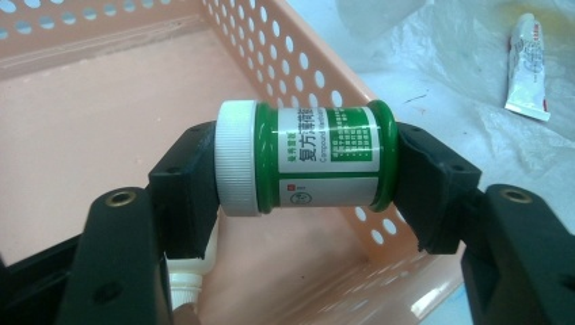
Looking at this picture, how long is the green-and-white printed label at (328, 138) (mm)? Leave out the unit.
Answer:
29
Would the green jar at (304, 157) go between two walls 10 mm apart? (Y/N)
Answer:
N
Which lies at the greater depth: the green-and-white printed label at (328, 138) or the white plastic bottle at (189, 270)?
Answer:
white plastic bottle
